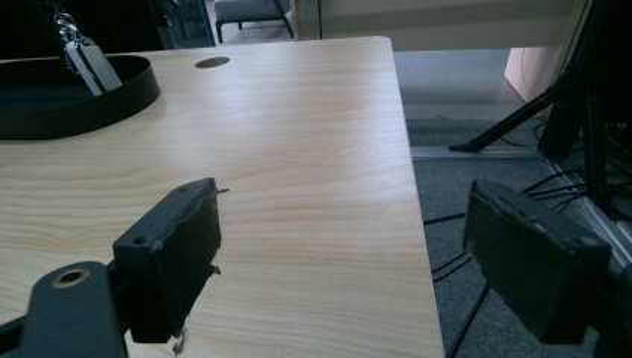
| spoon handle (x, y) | not in this picture |
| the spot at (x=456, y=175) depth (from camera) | 1.25 meters |
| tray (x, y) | (x=134, y=90) |
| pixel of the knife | not in the image |
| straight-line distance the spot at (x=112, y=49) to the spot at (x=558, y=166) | 1.88 meters |
